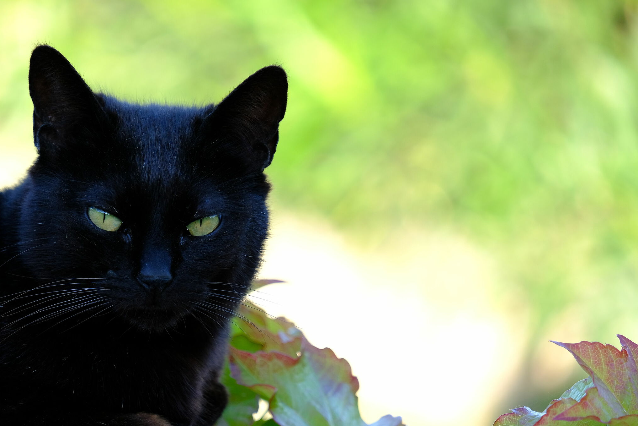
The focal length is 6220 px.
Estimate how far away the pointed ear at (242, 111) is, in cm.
260.0
